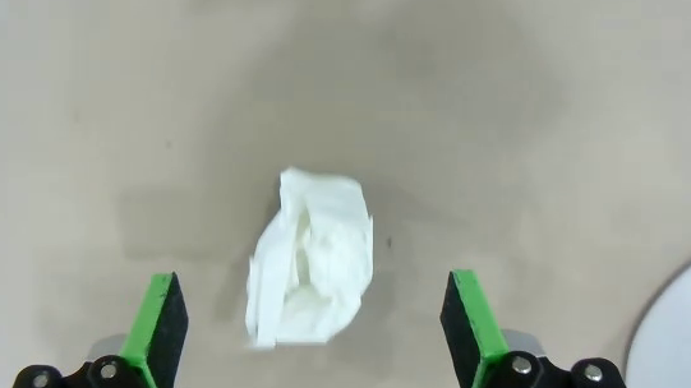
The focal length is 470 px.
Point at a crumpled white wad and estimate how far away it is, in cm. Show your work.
Location: (311, 258)
Opposite edges: (301, 344), (322, 175)
Size in the image = sqrt((322 - 301)^2 + (344 - 175)^2) = 170 px
Physical size ≈ 6.0 cm
Depth = focal length * physical size / size in the image = 470 * 6.0 / 170 = 16.6 cm
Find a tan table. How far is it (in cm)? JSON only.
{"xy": [547, 47], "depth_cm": 14.8}
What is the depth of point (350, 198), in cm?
16.1
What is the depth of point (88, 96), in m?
0.145
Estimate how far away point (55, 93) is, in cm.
14.4
